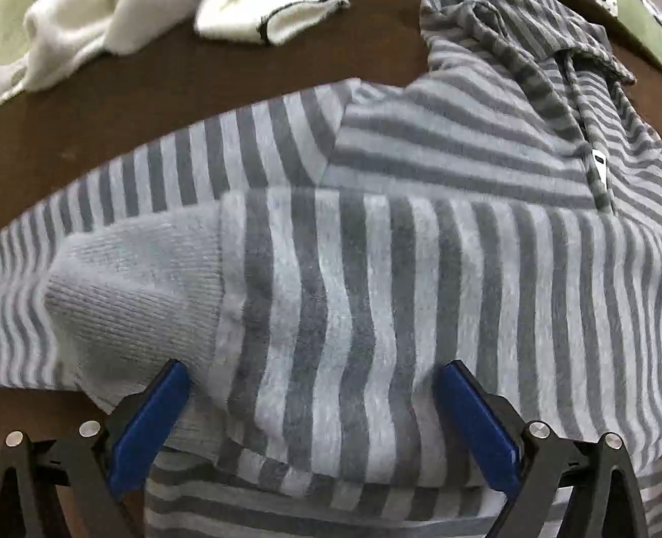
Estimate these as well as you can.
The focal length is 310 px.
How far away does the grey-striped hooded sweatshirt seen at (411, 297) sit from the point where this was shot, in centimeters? The camera is 11.0 cm from the grey-striped hooded sweatshirt seen at (411, 297).
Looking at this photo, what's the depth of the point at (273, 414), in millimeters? That's 94 mm.
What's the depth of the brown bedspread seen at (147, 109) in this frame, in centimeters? I'd estimate 18.5 cm.
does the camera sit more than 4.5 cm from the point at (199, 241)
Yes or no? Yes
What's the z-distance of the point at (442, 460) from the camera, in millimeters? That's 88 mm.
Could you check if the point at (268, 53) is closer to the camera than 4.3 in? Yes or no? No
